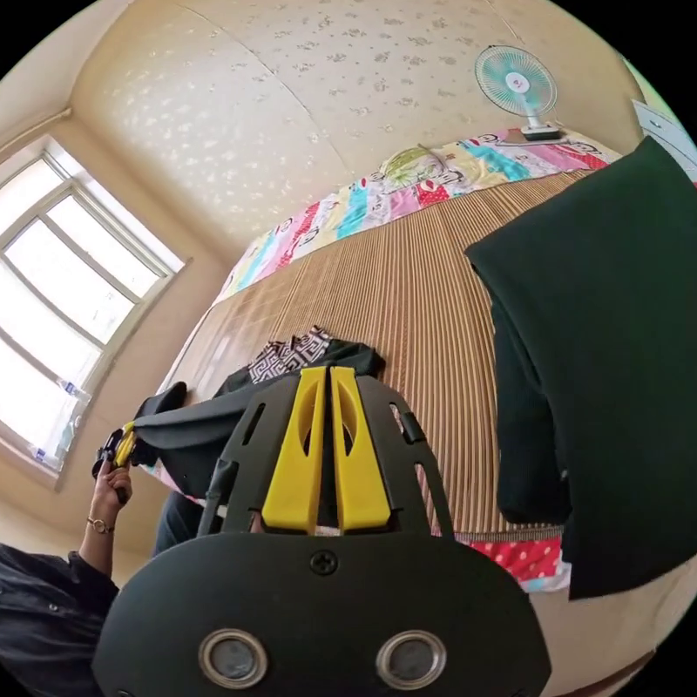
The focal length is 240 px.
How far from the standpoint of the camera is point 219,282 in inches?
72.85

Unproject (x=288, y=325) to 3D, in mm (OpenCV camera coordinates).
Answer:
(-167, -67, 677)

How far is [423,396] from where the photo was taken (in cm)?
34.3

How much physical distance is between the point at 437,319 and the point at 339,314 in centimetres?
24.3

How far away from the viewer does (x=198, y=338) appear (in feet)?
3.639

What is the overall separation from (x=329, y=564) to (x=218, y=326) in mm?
1168

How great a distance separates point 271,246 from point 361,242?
848mm

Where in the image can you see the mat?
[419, 296]

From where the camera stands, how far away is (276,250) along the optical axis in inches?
49.91

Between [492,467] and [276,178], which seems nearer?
[492,467]

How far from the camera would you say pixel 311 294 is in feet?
2.358

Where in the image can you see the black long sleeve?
(206, 418)

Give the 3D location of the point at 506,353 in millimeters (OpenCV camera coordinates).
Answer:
(194, 1, 268)

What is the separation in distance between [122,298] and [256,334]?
1560mm

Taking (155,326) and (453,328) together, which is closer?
(453,328)

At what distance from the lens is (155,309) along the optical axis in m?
1.409

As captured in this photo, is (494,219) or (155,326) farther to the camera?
(155,326)

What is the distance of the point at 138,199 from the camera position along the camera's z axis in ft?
4.321

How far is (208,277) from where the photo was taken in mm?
1773
